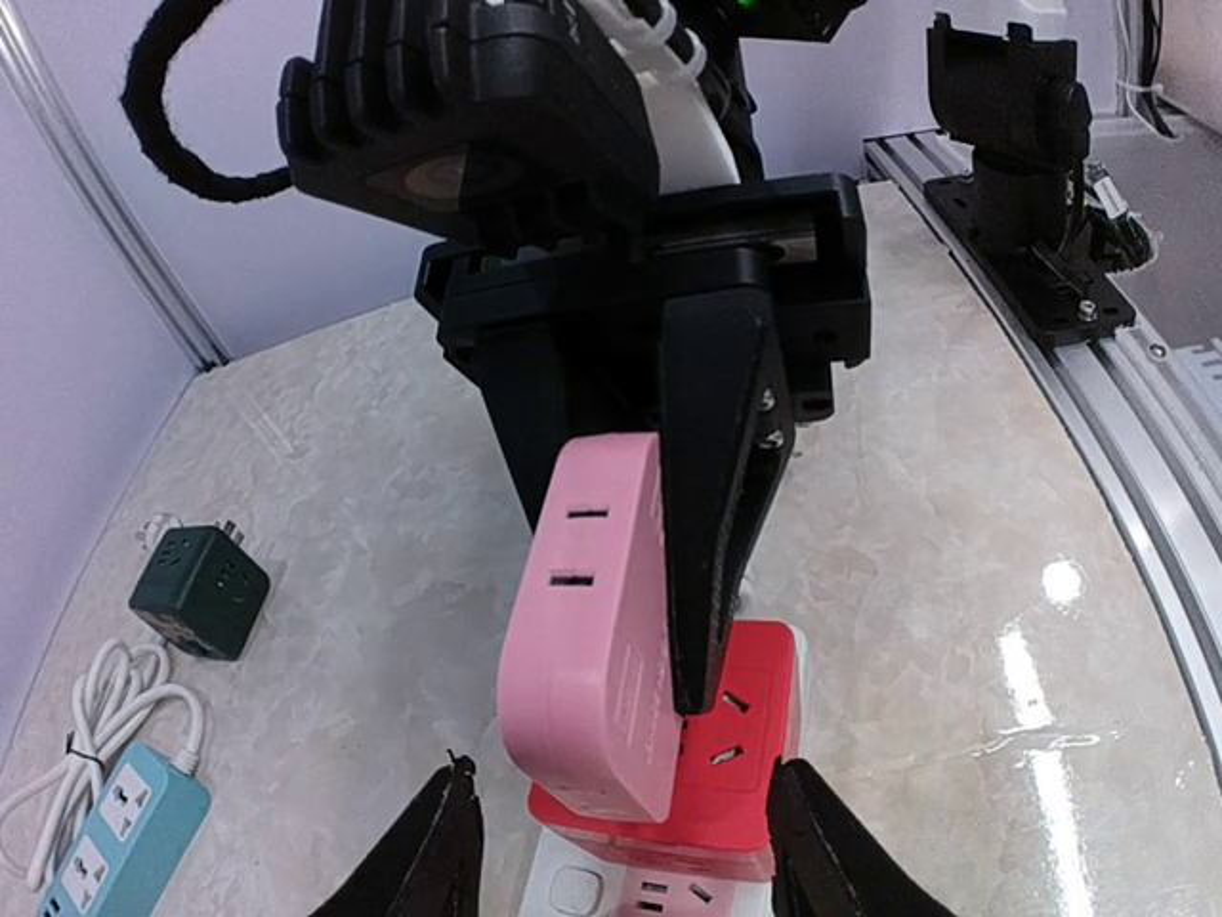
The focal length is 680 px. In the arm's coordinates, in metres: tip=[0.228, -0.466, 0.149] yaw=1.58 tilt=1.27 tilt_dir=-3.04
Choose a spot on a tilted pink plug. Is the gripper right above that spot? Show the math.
Tilted pink plug: at (583, 631)
Spot straight below the gripper: (621, 793)
Gap right in the image ~ 0.002 m
Gap up in the image ~ 0.017 m
Image right, in the arm's axes = (cos(yaw), sin(yaw)) = (cos(1.58), sin(1.58)) = (-0.009, 1.000)
Image up, in the arm's axes = (-sin(yaw), cos(yaw)) = (-1.000, -0.009)
Move = gap right * image right + gap up * image up = 0.002 * (-0.009, 1.000) + 0.017 * (-1.000, -0.009) = (-0.017, 0.002) m
Goal = tip + move = (0.228, -0.466) + (-0.017, 0.002) = (0.211, -0.464) m
Distance to move = sqrt((-0.017)**2 + 0.002**2) = 0.017 m
Lined up (within 0.02 m)? 0.017 < 0.02, so yes
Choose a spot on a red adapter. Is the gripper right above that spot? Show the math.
Red adapter: at (745, 755)
Spot straight below the gripper: (621, 793)
Gap right in the image ~ 0.014 m
Gap up in the image ~ 0.022 m
Image right, in the arm's axes = (cos(yaw), sin(yaw)) = (cos(1.58), sin(1.58)) = (-0.009, 1.000)
Image up, in the arm's axes = (-sin(yaw), cos(yaw)) = (-1.000, -0.009)
Move = gap right * image right + gap up * image up = 0.014 * (-0.009, 1.000) + 0.022 * (-1.000, -0.009) = (-0.022, 0.014) m
Goal = tip + move = (0.228, -0.466) + (-0.022, 0.014) = (0.206, -0.452) m
Distance to move = sqrt((-0.022)**2 + 0.014**2) = 0.026 m
Lined up (within 0.02 m)? 0.026 >= 0.02, so no
